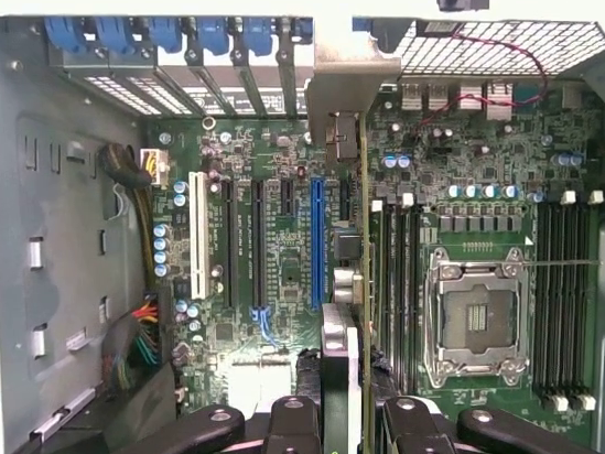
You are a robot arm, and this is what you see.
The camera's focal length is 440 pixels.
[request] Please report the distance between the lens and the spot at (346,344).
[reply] 13.3 cm
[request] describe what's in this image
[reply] A top-down view into an open computer case, with a gripper holding a card upright over a green circuit board with slots and a CPU socket.
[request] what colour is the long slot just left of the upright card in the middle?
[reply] blue
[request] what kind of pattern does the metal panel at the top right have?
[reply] mesh of small holes
